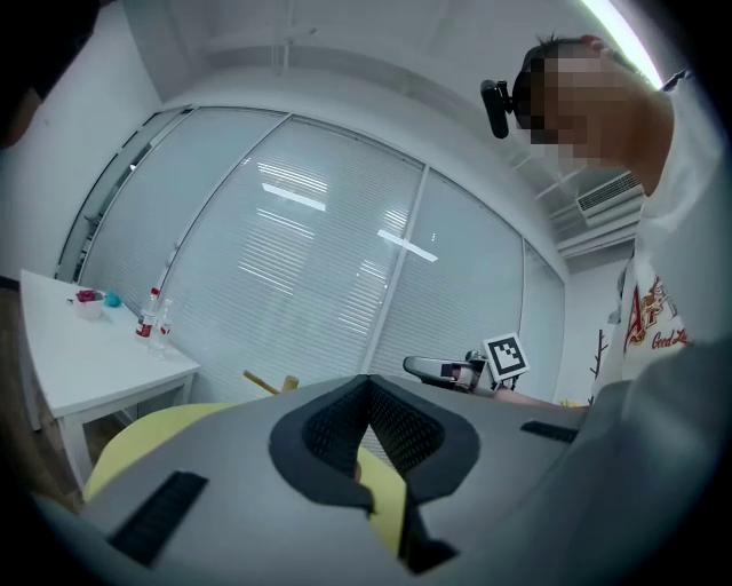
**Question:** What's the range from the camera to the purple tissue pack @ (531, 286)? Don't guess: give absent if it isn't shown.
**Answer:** absent

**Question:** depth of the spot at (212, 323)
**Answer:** Roughly 61.8 cm.

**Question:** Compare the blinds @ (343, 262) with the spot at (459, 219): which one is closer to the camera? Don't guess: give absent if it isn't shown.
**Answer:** The blinds @ (343, 262).

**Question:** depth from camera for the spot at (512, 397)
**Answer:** Roughly 18.8 cm.

